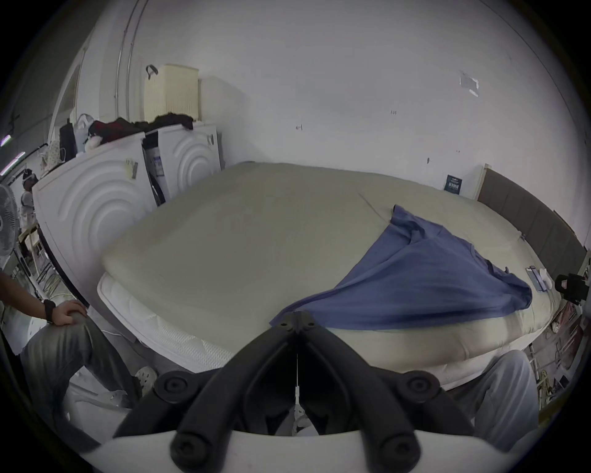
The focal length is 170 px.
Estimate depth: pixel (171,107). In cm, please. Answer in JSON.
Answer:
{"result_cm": 74.3}
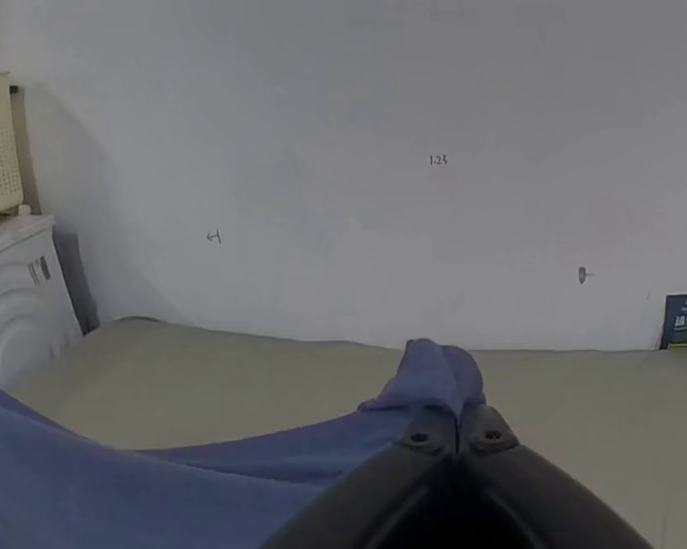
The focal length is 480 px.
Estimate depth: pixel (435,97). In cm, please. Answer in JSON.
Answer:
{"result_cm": 99.8}
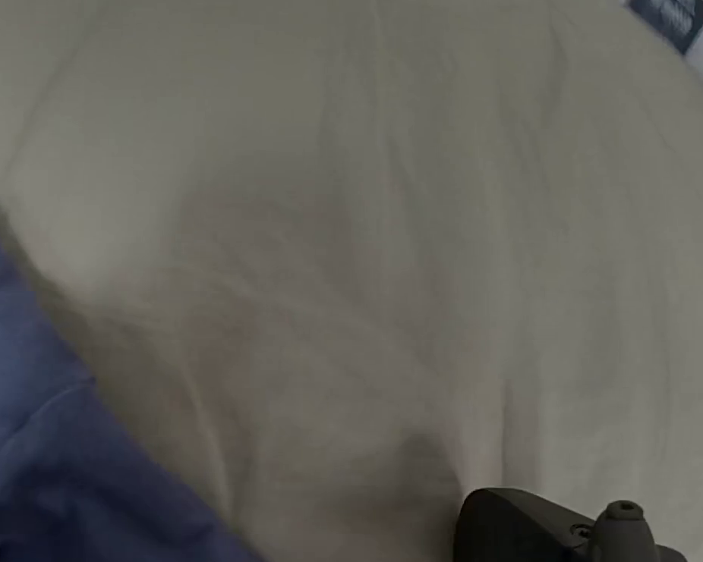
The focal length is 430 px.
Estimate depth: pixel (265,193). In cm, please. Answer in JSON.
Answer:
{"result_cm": 11.4}
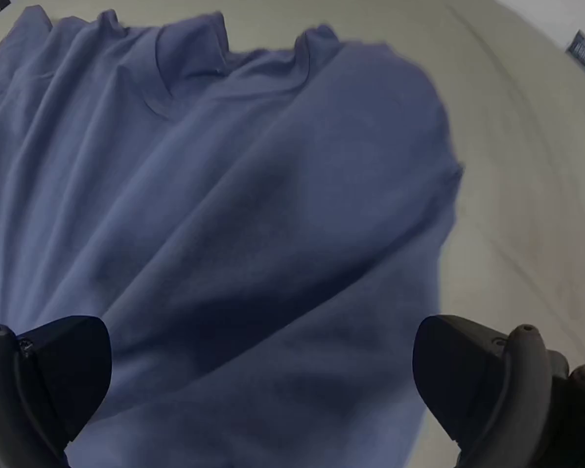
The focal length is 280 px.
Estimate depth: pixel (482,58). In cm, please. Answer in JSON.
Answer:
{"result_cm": 27.6}
